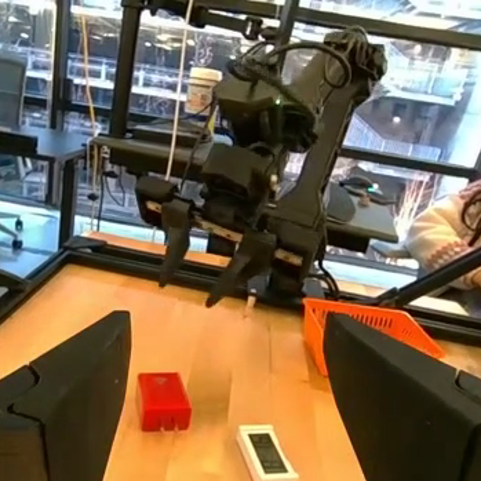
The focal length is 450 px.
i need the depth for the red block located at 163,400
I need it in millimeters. 433
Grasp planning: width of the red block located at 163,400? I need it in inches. 1.9
